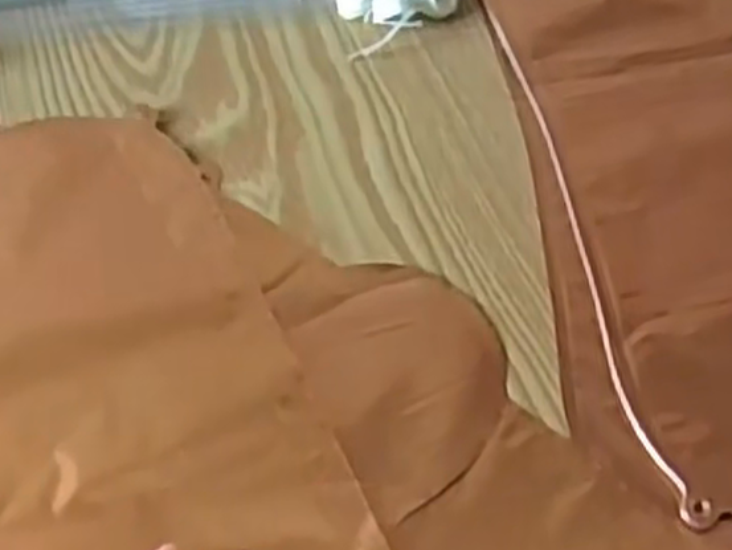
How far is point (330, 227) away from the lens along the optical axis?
430 mm

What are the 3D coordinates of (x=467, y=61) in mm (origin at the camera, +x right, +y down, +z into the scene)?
(47, -99, 487)

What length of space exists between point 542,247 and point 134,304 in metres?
0.162

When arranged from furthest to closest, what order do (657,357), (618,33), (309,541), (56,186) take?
(618,33)
(56,186)
(657,357)
(309,541)

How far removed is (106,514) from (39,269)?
10.6cm

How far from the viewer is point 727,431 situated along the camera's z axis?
1.229ft

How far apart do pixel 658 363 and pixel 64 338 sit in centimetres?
22.1

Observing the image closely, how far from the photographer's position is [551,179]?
446 millimetres

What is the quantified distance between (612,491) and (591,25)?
9.26 inches

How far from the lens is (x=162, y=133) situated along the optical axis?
456 mm

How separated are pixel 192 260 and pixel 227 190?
1.51 inches

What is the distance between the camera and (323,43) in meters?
0.495

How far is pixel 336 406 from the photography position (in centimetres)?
37.9

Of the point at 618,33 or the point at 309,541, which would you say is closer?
the point at 309,541

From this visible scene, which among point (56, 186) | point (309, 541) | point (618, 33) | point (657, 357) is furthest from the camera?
point (618, 33)

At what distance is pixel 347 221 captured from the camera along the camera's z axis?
43.2 centimetres

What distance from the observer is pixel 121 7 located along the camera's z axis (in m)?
0.507

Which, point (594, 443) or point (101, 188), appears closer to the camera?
point (594, 443)

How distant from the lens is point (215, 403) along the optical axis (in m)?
0.382

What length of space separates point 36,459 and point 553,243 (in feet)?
0.697

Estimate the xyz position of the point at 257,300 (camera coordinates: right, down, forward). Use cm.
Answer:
(-4.1, 1.0, 40.7)

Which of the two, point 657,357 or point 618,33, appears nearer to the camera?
point 657,357

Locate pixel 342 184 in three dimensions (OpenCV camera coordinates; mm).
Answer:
(-10, -38, 444)
